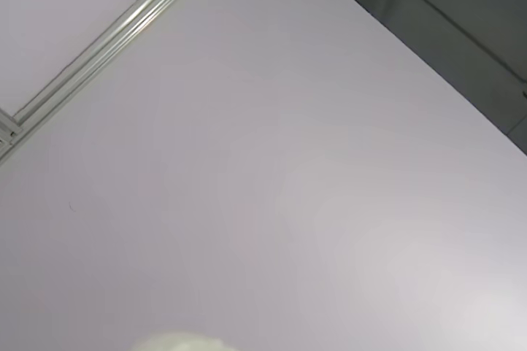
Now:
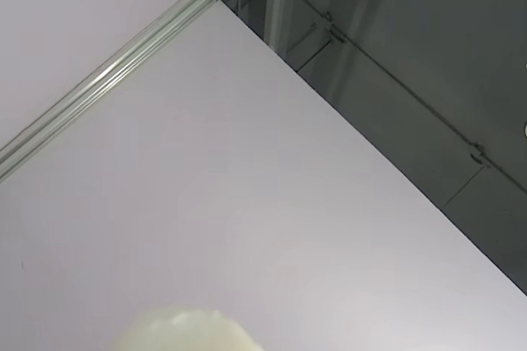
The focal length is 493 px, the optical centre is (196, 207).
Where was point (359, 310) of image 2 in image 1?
[417, 244]
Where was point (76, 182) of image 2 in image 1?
[119, 120]
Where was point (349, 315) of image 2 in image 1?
[407, 250]
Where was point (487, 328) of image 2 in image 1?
out of view
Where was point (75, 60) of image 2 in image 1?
out of view
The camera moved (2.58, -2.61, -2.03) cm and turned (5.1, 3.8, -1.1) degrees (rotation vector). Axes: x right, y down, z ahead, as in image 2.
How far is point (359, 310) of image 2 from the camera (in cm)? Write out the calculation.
Same point in image 1: (417, 244)
Lens distortion: small, but non-square pixels can throw off triangulation
Estimated depth ≈ 76.1 cm
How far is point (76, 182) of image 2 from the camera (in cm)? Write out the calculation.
Same point in image 1: (119, 120)
Lens distortion: small, but non-square pixels can throw off triangulation
Estimated depth ≈ 85.5 cm
